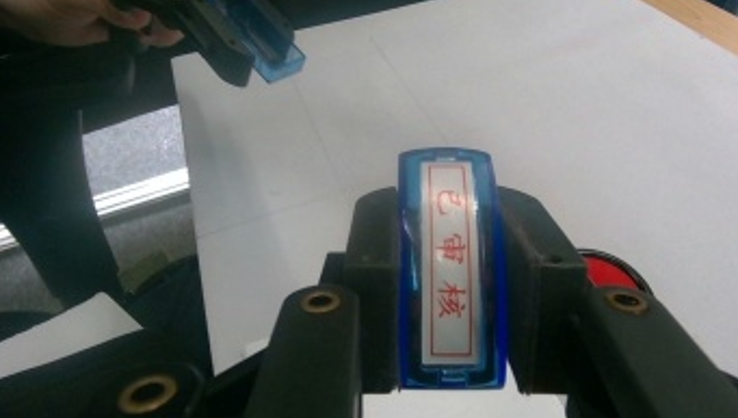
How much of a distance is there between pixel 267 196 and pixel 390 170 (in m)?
0.094

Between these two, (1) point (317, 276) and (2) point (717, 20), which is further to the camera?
(2) point (717, 20)

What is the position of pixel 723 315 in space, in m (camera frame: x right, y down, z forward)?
(0.202, 0.061, 0.254)

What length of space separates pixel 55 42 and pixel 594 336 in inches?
14.11

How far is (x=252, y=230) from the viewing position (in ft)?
1.098

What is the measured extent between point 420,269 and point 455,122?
32.3cm

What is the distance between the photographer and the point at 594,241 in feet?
0.975

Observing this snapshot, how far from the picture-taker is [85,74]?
354 mm

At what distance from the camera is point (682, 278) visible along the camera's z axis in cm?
27.2

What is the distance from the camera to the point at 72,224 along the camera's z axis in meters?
0.449

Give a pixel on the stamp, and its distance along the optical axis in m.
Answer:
(453, 267), 0.083 m

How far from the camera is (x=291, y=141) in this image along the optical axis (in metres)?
0.393

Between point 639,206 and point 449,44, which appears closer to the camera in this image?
point 639,206

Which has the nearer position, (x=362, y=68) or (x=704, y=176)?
(x=704, y=176)

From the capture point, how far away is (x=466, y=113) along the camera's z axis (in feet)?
1.293

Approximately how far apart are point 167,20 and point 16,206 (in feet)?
0.928

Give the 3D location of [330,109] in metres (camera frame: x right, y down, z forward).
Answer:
(-0.034, -0.088, 0.417)

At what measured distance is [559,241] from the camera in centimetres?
7.8
